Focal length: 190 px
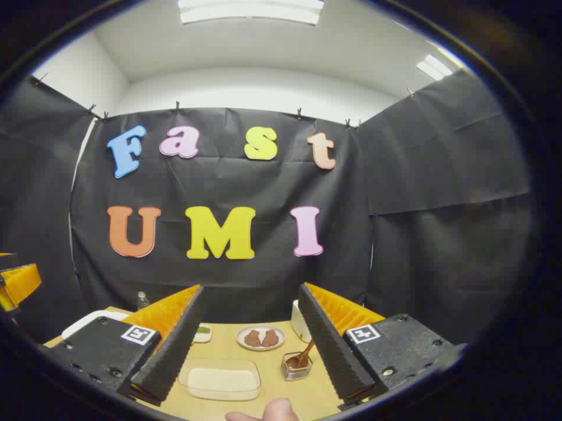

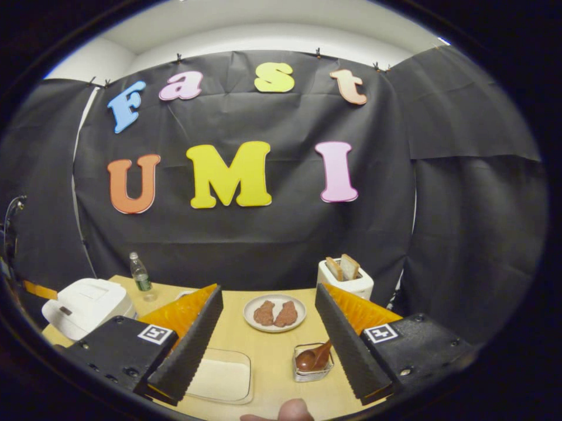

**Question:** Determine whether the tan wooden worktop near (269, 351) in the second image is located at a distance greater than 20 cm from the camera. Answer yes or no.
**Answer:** Yes

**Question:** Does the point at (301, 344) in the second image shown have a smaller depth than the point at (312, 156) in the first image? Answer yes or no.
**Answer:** Yes

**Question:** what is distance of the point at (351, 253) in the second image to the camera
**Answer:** 84.9 cm

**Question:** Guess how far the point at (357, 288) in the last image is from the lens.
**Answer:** 43.7 cm

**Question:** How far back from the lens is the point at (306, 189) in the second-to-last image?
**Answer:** 112.0 cm

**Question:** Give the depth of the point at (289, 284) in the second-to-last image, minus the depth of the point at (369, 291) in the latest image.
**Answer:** 53.6 cm

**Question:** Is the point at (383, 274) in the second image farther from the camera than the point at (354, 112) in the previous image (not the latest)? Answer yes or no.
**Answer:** No

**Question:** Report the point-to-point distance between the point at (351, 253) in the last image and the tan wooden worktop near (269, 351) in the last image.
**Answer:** 63.7 cm

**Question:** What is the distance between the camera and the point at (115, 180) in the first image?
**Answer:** 69.0 cm

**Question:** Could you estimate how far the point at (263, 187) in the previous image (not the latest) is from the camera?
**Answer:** 103.7 cm

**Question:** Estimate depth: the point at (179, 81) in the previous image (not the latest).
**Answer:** 97.4 cm

